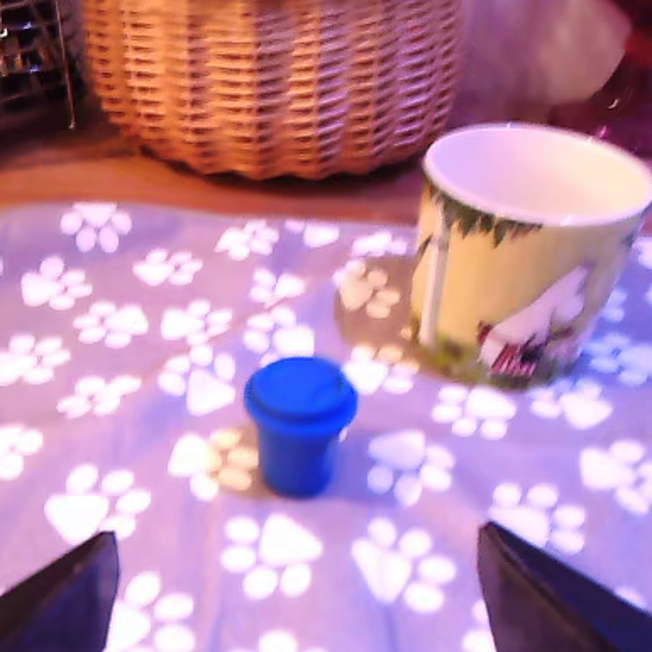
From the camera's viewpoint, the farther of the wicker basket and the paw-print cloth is the wicker basket.
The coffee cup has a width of 7.6 cm.
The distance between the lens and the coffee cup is 26.0 cm.
